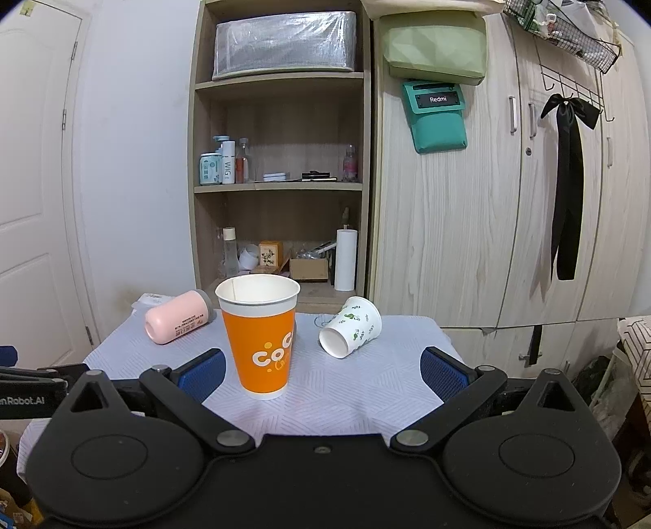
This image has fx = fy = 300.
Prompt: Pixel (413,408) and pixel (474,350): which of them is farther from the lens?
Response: Pixel (474,350), it's more distant.

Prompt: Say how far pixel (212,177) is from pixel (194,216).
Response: 12.1 centimetres or so.

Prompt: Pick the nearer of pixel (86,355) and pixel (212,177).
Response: The closer one is pixel (212,177).

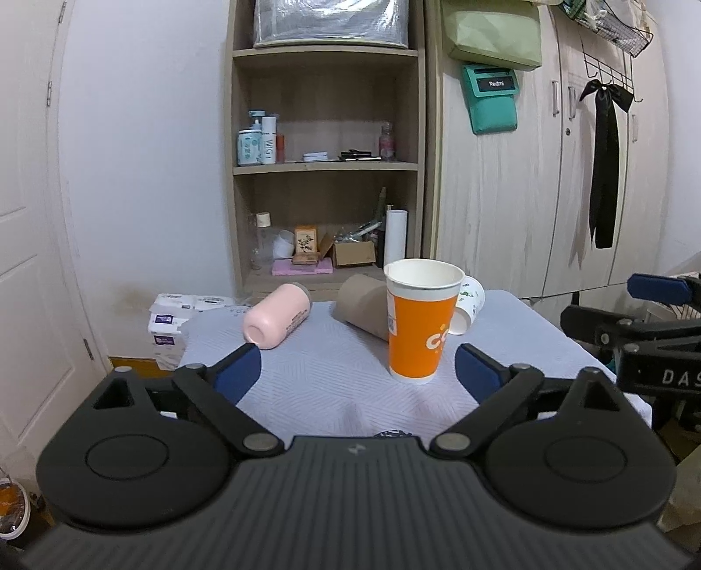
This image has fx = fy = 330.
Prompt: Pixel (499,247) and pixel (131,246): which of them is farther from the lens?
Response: Pixel (131,246), it's more distant.

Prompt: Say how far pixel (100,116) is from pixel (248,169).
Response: 84.0 centimetres or so.

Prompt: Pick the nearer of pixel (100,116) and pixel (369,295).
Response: The closer one is pixel (369,295).

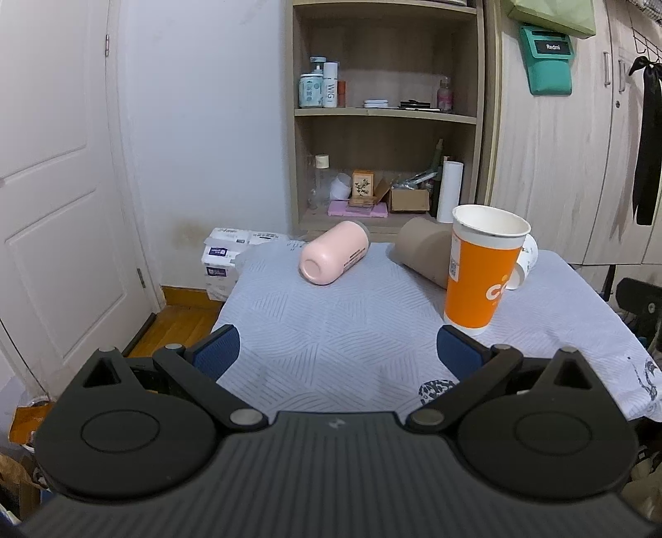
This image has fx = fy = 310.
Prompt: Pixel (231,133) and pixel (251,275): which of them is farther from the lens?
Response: Pixel (231,133), it's more distant.

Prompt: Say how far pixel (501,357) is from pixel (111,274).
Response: 146.5 centimetres or so.

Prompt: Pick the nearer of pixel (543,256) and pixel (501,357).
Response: The closer one is pixel (501,357).

